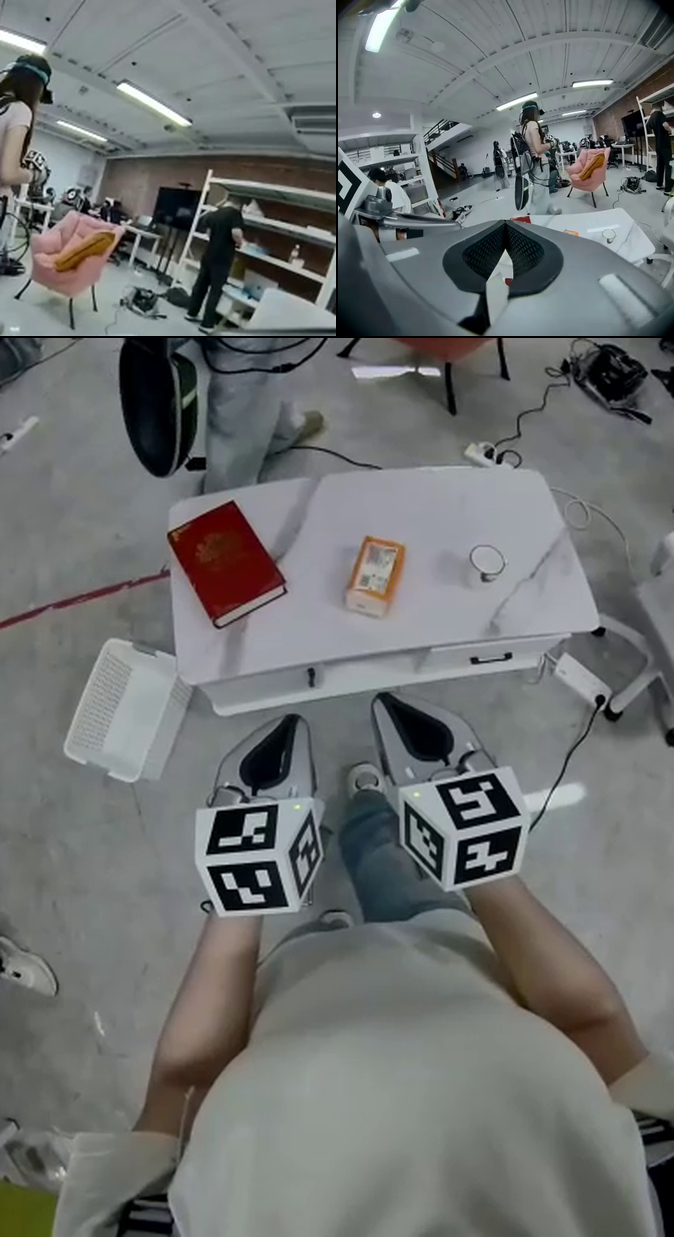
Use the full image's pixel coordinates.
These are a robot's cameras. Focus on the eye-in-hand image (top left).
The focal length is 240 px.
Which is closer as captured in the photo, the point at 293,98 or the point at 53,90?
the point at 293,98

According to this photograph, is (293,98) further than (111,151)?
No

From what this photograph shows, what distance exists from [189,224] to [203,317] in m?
1.70

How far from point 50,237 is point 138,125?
3.89 metres

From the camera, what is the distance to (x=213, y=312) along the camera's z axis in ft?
8.10

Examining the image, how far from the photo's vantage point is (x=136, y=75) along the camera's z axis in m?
3.53

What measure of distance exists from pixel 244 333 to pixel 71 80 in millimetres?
4442

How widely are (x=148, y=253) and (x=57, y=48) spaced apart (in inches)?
154.03

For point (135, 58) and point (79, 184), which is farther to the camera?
point (79, 184)

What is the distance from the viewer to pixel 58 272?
1.49 meters

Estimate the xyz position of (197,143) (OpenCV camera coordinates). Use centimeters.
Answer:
(56.6, -47.7, 499.2)

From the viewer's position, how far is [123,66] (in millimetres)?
3333

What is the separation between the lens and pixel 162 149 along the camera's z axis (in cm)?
577.2

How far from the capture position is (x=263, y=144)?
4278mm

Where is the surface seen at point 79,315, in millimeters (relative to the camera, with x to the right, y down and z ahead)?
(-701, 1224, 1663)

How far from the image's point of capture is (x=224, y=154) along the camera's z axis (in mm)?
4636

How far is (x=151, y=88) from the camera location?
3810mm
